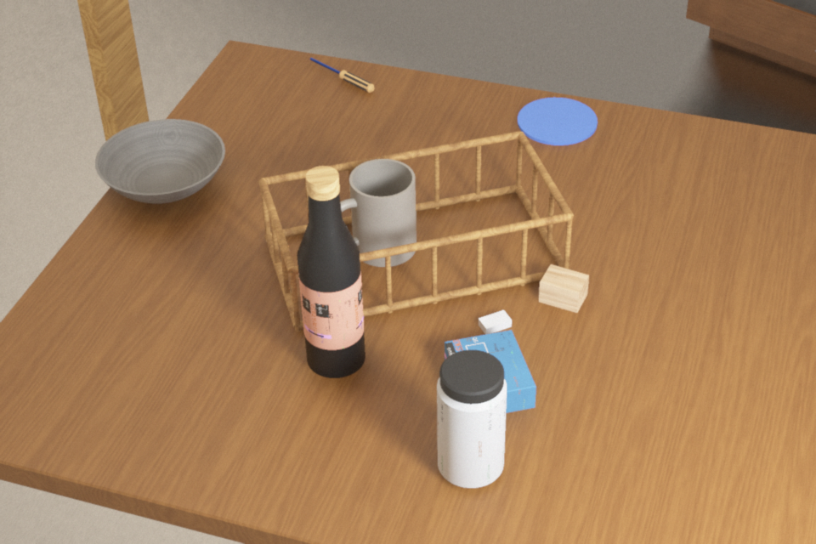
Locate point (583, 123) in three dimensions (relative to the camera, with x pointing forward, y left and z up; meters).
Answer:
(1.687, -0.218, 0.184)

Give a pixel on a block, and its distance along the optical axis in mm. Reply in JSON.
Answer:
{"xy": [563, 288], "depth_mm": 1419}

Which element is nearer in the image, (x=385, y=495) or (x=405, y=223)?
(x=385, y=495)

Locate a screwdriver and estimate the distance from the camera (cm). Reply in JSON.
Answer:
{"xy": [350, 78], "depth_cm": 176.4}

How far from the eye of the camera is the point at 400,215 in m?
1.45

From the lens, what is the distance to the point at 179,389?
4.453ft

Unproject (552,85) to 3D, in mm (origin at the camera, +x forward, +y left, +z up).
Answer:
(3444, -367, 473)

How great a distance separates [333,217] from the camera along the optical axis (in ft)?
4.11

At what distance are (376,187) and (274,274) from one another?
14.7 cm

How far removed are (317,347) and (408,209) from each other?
20.4 cm

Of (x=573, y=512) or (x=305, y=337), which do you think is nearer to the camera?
(x=573, y=512)

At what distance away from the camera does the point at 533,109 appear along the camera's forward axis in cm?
171.4

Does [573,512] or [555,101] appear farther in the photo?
[555,101]

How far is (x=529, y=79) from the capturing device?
3.47 m

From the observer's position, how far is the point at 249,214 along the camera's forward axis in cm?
156.9

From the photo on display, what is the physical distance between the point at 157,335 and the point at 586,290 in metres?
0.45

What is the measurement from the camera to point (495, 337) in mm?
1361

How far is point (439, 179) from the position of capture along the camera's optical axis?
154.4 centimetres

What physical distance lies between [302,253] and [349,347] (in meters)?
0.12
